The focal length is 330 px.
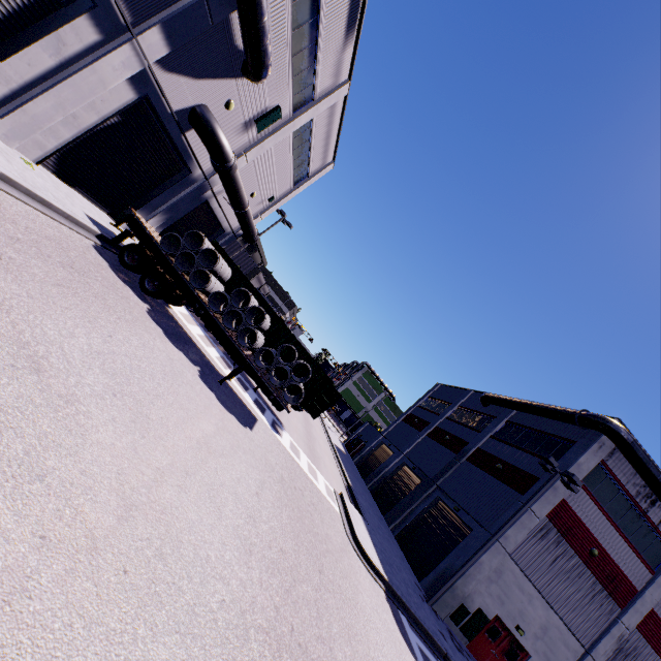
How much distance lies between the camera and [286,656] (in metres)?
5.07

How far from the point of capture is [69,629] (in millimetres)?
2861

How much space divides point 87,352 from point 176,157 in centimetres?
1294

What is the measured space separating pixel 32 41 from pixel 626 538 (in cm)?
3296

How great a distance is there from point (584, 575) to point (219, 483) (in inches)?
895

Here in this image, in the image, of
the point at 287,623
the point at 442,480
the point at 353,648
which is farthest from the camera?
the point at 442,480

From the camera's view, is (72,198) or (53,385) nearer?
(53,385)

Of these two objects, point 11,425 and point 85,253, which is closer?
point 11,425

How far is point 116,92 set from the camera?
10883mm

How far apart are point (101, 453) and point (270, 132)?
1849 cm

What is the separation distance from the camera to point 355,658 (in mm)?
6914

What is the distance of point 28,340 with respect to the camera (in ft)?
16.5

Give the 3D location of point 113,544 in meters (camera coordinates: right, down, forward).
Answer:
(-2.51, 2.47, 3.81)

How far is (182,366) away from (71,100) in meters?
8.67

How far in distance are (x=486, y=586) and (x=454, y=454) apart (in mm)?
10574

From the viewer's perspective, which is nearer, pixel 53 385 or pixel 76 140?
pixel 53 385

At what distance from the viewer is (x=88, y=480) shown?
415 cm

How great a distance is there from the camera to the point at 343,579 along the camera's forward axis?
9547 millimetres

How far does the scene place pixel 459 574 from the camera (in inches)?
669

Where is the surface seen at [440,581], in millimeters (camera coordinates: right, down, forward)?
(6048, 13828, 18172)

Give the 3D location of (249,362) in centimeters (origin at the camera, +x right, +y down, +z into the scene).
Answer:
(-317, 123, 1291)

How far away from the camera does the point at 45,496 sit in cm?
352

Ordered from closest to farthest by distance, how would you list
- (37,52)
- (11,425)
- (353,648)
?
(11,425), (353,648), (37,52)
